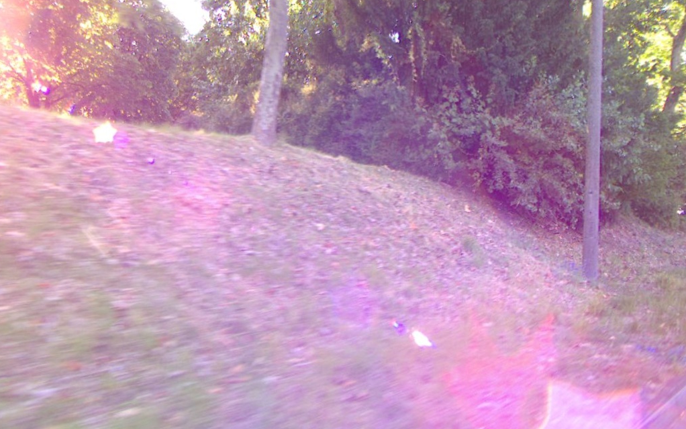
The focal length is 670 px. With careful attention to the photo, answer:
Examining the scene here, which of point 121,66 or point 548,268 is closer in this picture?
point 548,268

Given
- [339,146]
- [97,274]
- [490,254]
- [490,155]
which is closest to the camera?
[97,274]

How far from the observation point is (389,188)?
1201 cm

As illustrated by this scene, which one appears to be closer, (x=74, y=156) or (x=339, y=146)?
(x=74, y=156)

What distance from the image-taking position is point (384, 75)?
15924 mm

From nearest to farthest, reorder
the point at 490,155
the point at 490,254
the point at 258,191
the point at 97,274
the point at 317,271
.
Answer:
the point at 97,274 < the point at 317,271 < the point at 258,191 < the point at 490,254 < the point at 490,155

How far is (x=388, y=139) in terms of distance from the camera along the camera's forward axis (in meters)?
15.4

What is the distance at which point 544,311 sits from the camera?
8.31m

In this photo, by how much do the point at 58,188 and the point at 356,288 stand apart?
3.40 m

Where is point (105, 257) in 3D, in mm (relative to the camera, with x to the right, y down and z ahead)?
(-2145, 378, 5780)

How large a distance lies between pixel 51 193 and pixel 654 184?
17585 mm

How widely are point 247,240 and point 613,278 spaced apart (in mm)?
6722

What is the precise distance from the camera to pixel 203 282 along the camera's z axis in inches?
243

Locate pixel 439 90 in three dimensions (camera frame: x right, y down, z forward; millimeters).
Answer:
(2151, -2744, 15948)

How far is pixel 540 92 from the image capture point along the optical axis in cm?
1474

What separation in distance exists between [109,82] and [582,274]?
2760 centimetres

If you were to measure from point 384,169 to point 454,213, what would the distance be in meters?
1.73

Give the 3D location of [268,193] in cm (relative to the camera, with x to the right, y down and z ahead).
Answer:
(-103, -28, 915)

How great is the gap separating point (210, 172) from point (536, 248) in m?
6.32

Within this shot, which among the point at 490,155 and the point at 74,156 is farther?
the point at 490,155

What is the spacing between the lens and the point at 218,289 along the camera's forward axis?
20.3ft

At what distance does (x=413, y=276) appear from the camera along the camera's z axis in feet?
28.3

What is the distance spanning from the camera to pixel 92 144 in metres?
8.16
